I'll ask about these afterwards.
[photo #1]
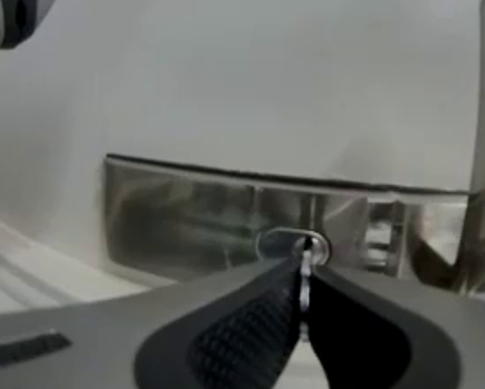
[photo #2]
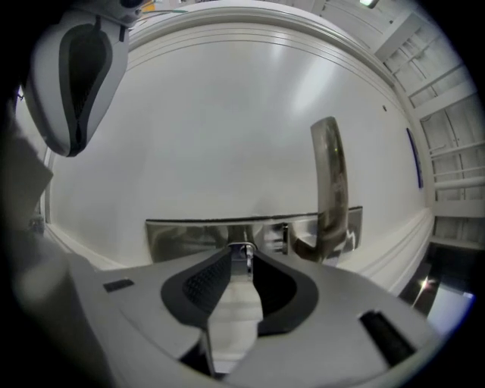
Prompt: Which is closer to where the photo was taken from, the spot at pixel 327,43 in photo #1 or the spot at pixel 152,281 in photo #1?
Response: the spot at pixel 327,43 in photo #1

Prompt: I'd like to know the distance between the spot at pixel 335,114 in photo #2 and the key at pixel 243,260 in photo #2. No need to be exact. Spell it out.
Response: twenty-eight centimetres

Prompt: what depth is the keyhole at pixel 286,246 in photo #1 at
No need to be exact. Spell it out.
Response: fourteen centimetres

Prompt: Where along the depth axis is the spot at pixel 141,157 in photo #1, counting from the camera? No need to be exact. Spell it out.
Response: sixteen centimetres

